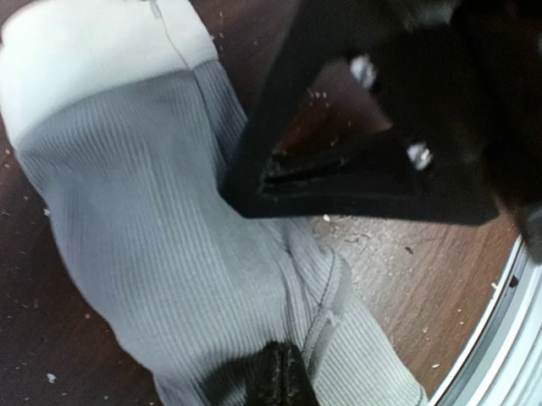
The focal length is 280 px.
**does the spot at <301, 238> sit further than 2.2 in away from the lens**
Yes

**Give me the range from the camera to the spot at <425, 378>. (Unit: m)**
~0.113 m

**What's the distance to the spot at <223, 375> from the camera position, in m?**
~0.083 m

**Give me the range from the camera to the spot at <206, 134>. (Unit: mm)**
~98 mm

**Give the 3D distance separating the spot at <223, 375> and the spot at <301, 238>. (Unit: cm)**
~5.5 cm

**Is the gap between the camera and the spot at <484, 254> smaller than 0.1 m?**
No

